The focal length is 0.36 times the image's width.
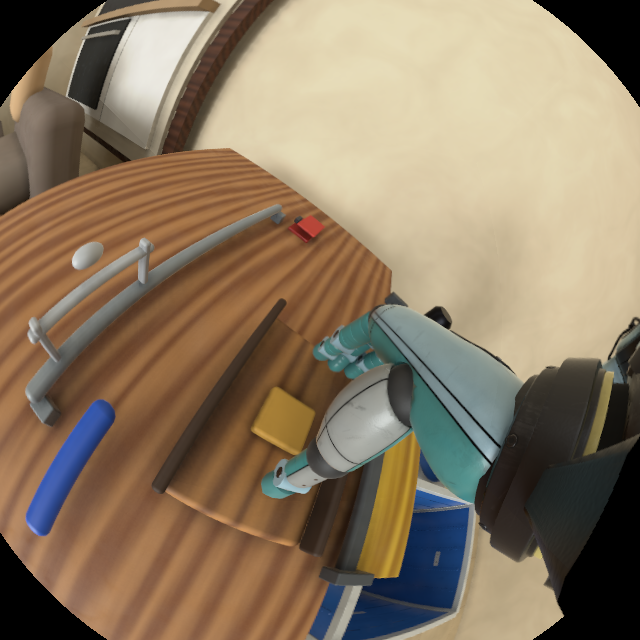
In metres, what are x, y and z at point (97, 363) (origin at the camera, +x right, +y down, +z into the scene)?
(-0.219, 0.043, 0.150)

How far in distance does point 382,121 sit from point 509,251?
0.773 meters

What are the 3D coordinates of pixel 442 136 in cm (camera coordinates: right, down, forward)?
(46.8, -70.2, 60.0)

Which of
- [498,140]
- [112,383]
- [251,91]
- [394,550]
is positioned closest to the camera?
[112,383]

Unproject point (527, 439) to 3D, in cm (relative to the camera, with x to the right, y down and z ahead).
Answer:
(4.9, 2.8, 3.3)

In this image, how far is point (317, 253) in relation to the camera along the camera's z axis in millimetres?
495

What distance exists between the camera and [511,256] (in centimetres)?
77.2

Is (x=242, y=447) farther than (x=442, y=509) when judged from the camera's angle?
No

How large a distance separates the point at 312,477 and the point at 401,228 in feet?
3.235

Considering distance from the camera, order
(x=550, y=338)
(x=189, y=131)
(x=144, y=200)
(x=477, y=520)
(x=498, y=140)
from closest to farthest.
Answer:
(x=144, y=200), (x=498, y=140), (x=189, y=131), (x=550, y=338), (x=477, y=520)

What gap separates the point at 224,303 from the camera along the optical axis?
0.286m

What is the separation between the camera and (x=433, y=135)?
61.0cm

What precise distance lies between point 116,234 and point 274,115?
0.911m

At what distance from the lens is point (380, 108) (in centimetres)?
60.4

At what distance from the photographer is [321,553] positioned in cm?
11.6

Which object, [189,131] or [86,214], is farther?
[189,131]

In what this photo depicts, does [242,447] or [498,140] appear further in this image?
[498,140]

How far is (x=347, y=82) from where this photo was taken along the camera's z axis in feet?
1.833

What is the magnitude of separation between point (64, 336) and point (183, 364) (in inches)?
5.76

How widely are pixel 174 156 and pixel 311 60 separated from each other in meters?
0.737

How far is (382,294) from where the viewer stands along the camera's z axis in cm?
57.3

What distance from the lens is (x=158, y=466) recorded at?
5.59 inches

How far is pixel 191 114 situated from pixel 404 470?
4.646ft
